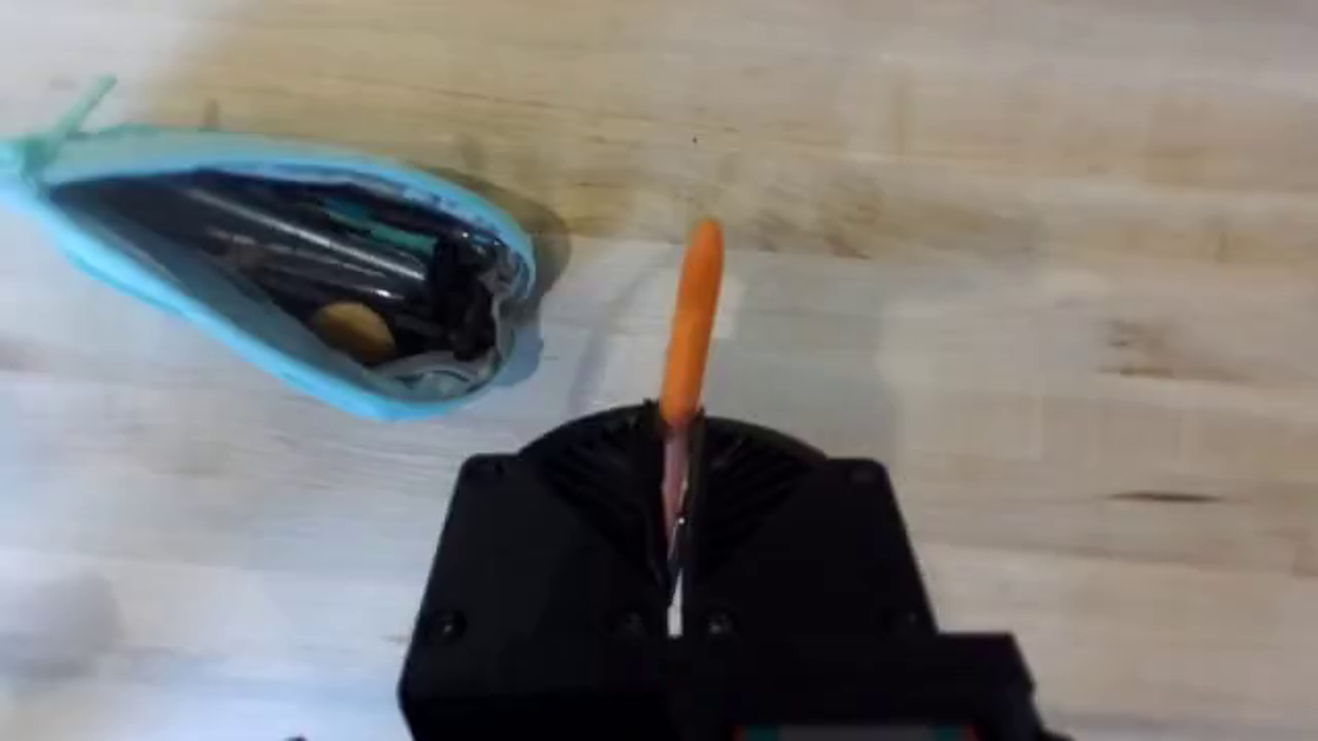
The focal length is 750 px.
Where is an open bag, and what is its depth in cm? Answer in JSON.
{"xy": [309, 260], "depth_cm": 33.5}
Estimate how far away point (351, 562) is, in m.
0.38
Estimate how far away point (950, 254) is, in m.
0.37
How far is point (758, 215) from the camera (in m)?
0.37
